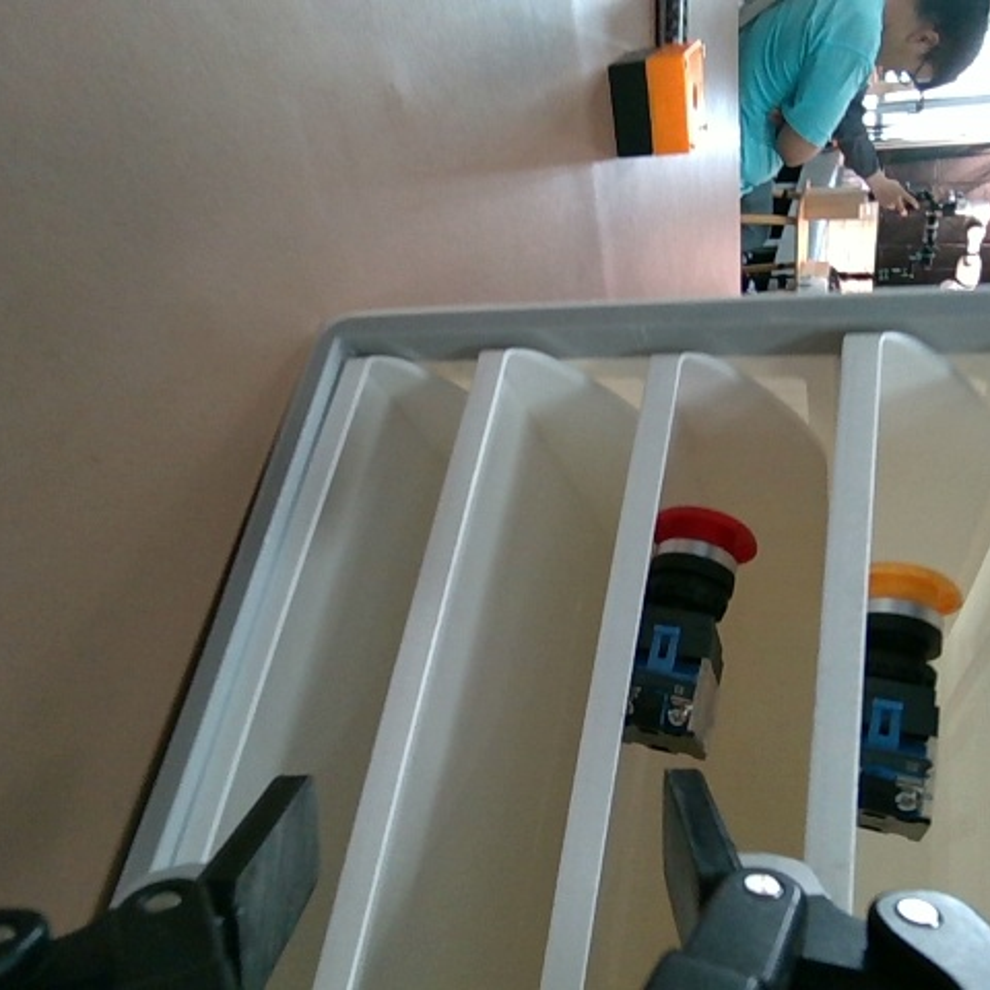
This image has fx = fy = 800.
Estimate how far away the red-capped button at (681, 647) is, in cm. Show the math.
Actual size ~ 7.9 cm
Edges: (659, 748), (712, 511)
Apparent size = sqrt((712 - 659)**2 + (748 - 511)**2) = 243 px
Distance = focal length * actual size / apparent size = 800 * 7.9 / 243 = 26.0 cm
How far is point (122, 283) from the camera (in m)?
0.251
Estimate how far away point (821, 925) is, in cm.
10.9
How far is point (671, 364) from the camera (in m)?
0.287
